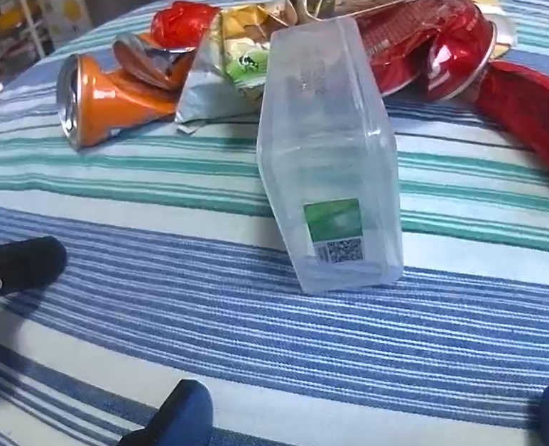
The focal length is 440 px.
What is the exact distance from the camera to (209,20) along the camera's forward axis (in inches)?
10.31

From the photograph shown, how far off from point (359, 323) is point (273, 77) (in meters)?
0.079

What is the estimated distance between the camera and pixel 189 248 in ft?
0.541

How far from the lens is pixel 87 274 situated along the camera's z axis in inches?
6.55

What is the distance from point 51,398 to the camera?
0.130m

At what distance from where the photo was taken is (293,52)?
0.136 meters

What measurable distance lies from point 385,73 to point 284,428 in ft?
0.466

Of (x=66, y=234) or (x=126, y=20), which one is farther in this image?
(x=126, y=20)

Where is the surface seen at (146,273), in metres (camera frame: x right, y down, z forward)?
(-0.049, 0.018, 0.160)

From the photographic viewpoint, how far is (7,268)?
142 millimetres

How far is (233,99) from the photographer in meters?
0.207

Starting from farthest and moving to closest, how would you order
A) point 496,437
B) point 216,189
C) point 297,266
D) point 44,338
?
point 216,189, point 44,338, point 297,266, point 496,437

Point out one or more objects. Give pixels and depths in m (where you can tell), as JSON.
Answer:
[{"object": "crushed orange can", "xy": [107, 101], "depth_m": 0.212}, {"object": "clear plastic box", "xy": [331, 155]}]

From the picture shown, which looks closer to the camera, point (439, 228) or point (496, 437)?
point (496, 437)

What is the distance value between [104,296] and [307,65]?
10.8 centimetres

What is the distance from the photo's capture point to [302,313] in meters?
0.134

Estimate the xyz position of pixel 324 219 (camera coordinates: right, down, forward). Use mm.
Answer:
(13, -1, 113)

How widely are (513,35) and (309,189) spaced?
0.235 m
